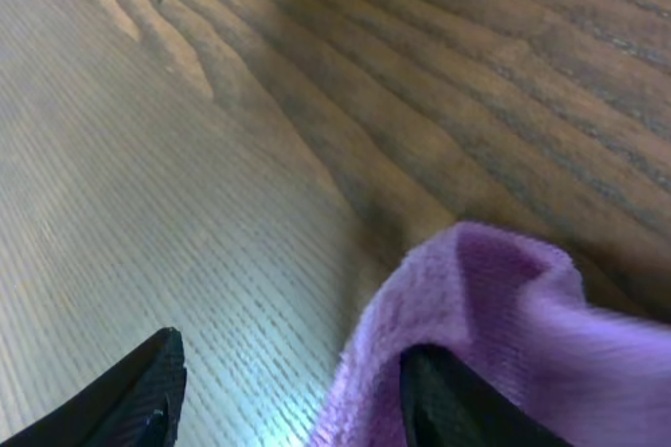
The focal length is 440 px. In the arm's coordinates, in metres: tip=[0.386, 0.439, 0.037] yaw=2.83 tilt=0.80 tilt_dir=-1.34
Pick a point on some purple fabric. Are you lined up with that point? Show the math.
Purple fabric: at (611, 374)
Going straight down, the gripper lands at: (352, 348)
Gap right in the image ~ 0.063 m
Gap up in the image ~ -0.003 m
Image right, in the arm's axes = (cos(yaw), sin(yaw)) = (cos(2.83), sin(2.83)) = (-0.952, 0.307)
Image up, in the arm's axes = (-sin(yaw), cos(yaw)) = (-0.307, -0.952)
Move = gap right * image right + gap up * image up = 0.063 * (-0.952, 0.307) + (-0.003) * (-0.307, -0.952) = (-0.059, 0.022) m
New position = tip + move = (0.386, 0.439) + (-0.059, 0.022) = (0.327, 0.461) m
Distance to move = sqrt((-0.059)**2 + 0.022**2) = 0.063 m
Lined up (within 0.02 m)? 0.063 >= 0.02, so no
